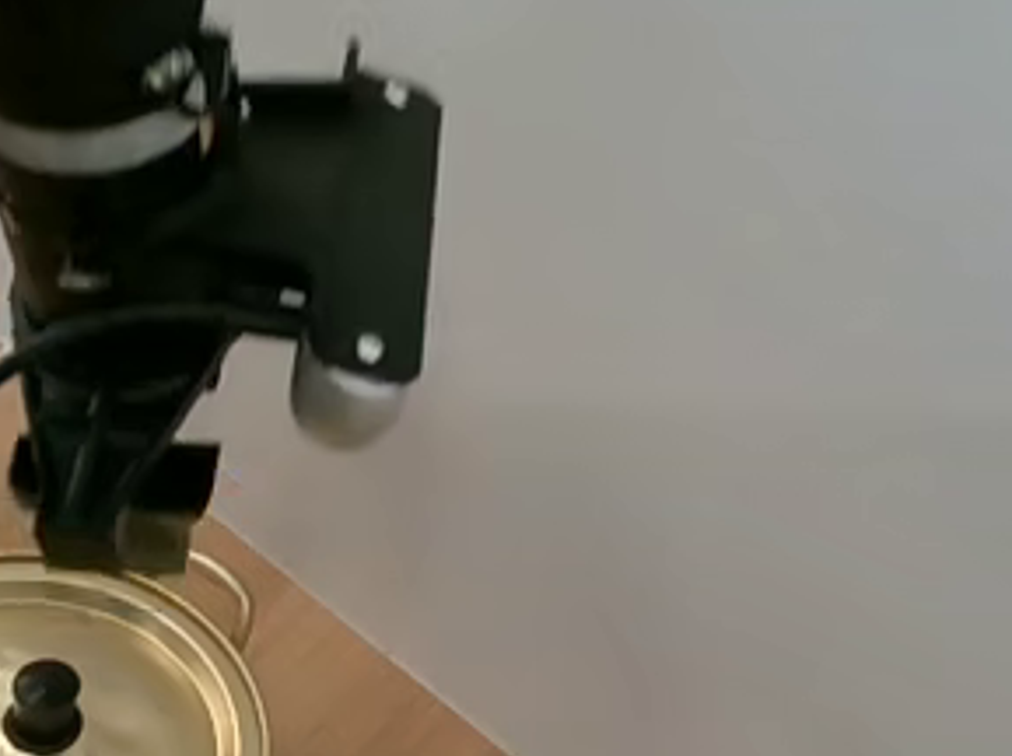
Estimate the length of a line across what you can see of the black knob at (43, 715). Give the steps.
True size ≈ 3.4 cm
Endpoints: (43, 659), (43, 754)
Size in the image = 754 − 659 = 95 px
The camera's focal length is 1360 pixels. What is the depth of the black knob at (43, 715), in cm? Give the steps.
Depth = focal length × true size / size in the image = 1360 × 3.4 / 95 = 48.7 cm
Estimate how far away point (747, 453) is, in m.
0.52
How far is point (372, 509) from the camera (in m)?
0.64
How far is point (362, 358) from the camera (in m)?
0.32
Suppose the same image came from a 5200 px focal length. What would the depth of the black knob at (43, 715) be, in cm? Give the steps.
Depth = focal length × true size / size in the image = 5200 × 3.4 / 95 = 186.1 cm
